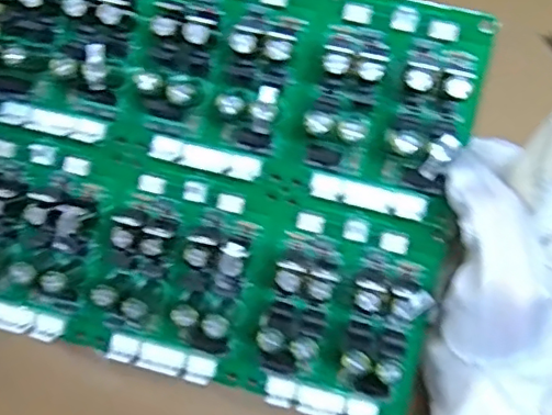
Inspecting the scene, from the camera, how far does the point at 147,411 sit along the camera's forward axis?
341 mm

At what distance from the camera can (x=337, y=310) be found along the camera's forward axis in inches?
10.68

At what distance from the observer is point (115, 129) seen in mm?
274

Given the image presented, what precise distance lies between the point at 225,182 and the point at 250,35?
64mm

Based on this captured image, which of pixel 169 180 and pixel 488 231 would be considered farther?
pixel 169 180

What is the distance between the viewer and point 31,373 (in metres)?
0.335

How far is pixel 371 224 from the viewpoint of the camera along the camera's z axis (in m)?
0.263

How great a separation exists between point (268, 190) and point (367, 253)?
0.049m

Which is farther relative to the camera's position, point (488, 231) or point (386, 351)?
point (386, 351)

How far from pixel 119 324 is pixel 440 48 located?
0.592ft

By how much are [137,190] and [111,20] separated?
73 mm

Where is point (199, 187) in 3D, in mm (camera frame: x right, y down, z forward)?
(-33, -9, 268)

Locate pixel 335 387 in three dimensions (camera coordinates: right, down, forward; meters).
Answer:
(0.025, 0.075, 0.276)

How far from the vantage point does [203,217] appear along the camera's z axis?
0.272 metres

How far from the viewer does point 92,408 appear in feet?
1.114

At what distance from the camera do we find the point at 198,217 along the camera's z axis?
27.3cm

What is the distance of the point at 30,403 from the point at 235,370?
0.399ft

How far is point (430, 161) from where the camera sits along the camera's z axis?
9.37 inches

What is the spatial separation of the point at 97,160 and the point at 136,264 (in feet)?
0.165

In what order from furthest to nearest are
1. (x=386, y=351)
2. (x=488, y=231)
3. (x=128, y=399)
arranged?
(x=128, y=399), (x=386, y=351), (x=488, y=231)

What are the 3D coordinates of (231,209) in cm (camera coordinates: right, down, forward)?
(-1.9, 0.0, 27.0)

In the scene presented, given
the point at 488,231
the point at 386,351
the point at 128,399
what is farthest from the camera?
the point at 128,399
